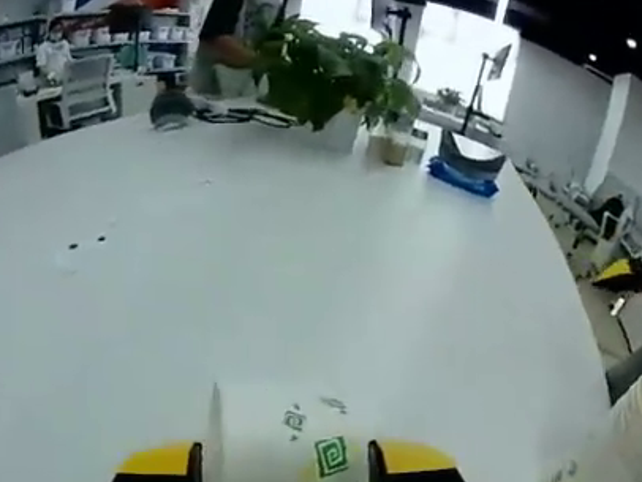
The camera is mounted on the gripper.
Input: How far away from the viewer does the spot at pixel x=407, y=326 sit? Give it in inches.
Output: 11.4 in
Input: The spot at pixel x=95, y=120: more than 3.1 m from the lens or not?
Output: Nope
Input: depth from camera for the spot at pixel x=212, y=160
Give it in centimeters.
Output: 56.9 cm
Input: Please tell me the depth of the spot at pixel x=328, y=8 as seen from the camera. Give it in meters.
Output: 4.567 m
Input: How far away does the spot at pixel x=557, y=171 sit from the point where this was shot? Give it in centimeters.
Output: 390.4 cm
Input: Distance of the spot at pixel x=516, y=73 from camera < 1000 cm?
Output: Yep
